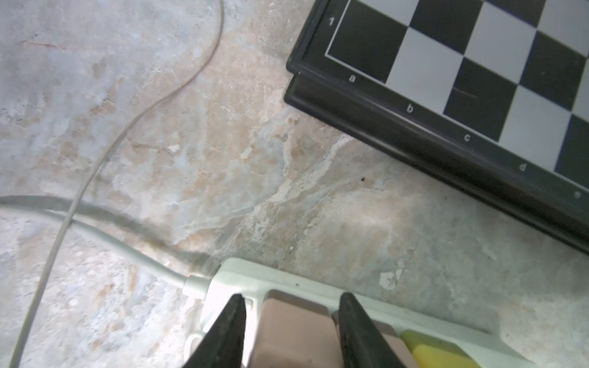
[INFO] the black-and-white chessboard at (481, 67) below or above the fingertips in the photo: above
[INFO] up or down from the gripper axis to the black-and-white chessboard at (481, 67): up
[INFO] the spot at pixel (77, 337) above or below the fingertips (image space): below
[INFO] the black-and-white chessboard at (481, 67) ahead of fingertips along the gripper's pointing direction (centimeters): 8.1
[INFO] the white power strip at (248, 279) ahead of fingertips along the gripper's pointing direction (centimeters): 2.5
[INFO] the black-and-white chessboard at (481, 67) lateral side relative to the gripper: right
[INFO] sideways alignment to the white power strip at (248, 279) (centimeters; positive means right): -2.5
